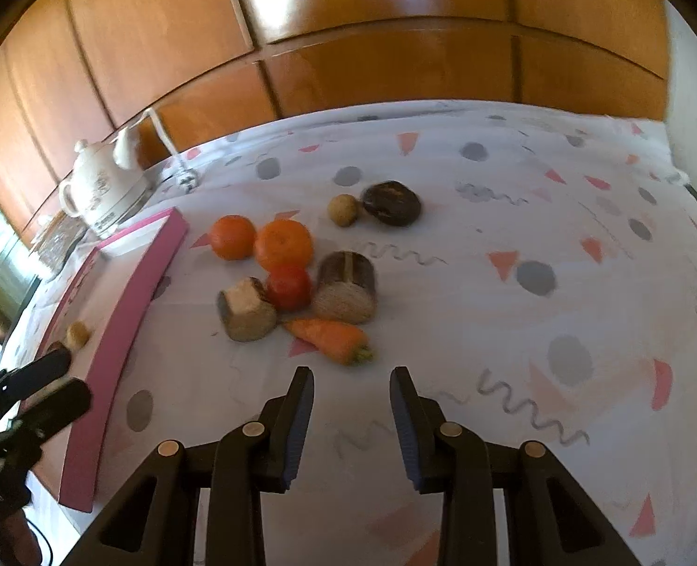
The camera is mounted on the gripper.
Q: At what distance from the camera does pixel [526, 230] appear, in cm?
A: 18.8 centimetres
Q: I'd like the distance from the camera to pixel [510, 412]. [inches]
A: 4.4 inches
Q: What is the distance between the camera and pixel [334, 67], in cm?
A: 34.4 centimetres
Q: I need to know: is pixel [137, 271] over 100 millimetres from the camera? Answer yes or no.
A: yes
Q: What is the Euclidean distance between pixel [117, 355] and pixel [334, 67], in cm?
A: 44.8 centimetres
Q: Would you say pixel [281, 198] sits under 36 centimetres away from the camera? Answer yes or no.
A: yes
